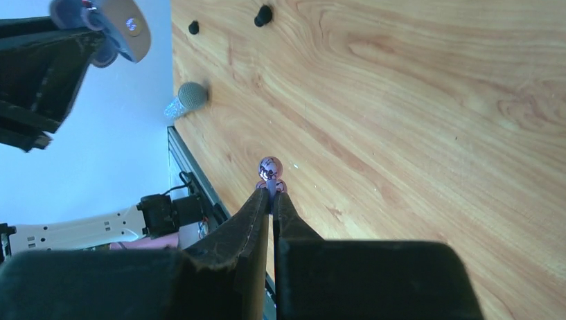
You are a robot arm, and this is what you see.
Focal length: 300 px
Judging by eye, the surface at (429, 227) is 0.22 metres from the camera.
Judging by eye, the surface at (300, 59) is 0.31 metres from the camera.
The surface at (18, 11) lies at roughly 0.58 metres from the camera.
